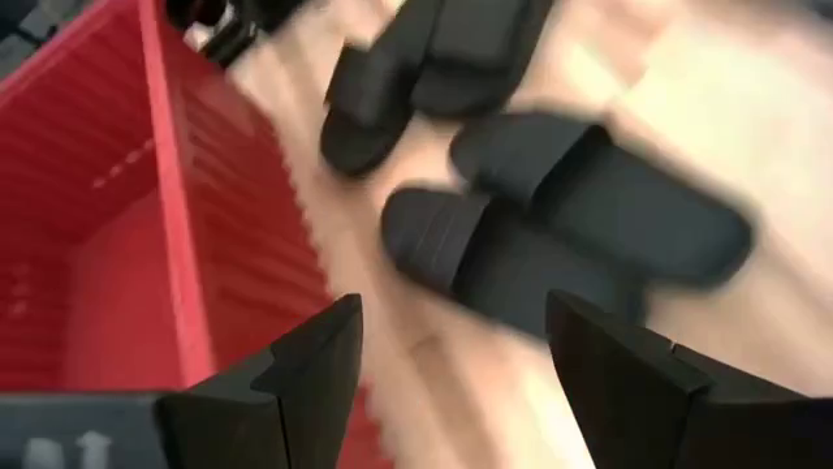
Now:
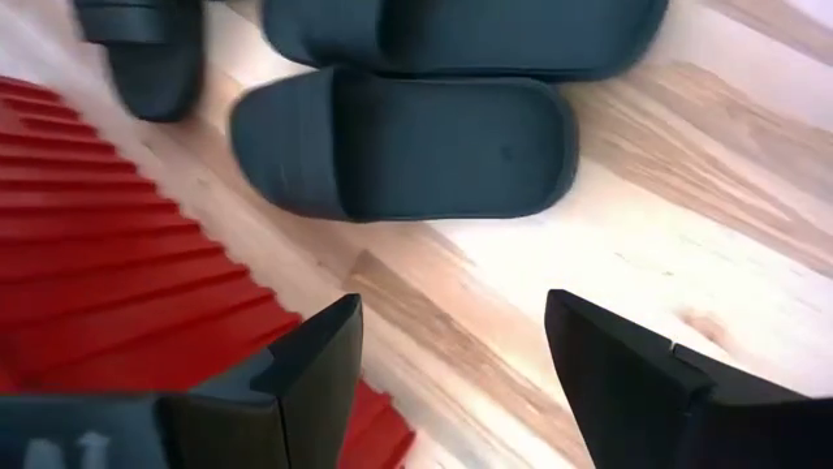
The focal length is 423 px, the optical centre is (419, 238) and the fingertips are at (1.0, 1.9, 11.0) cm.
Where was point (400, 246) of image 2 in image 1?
[468, 339]
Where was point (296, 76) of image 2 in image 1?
[459, 193]
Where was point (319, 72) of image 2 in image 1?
[477, 196]
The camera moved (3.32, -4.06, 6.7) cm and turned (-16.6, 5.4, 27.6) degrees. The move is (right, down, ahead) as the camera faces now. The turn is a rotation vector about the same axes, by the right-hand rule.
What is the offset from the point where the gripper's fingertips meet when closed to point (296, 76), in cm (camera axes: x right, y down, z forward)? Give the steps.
Match in image 1: (459, 193)
Lens distortion: small
Without the rotation = (459, 193) rotated by (16.6, -5.4, -27.6) degrees = (364, 61)
Disparity in x = 364 - 296 = 68 px
Pixels from centre = 364 - 419 = -55 px
Depth = (focal length * move right - pixels from centre * move ahead) / disparity = (423 * 3.32 - (-55) * 6.7) / 68 = (1404.36 - (-368.5)) / 68 = 1772.86 / 68 = 26.1 cm
Right of the camera = (x - centre x) * depth / focal length = (296 - 419) * 26.1 / 423 = -7.6 cm
Down from the camera = (y - centre y) * depth / focal length = (76 - 238) * 26.1 / 423 = -10.0 cm
From the fingertips = (right, down, depth) - fingertips = (-7.6, -10.0, 26.1) - (1.0, 1.9, 11.0) = (-8.6, -11.9, 15.1) cm
Is that point where the fingertips would close? no
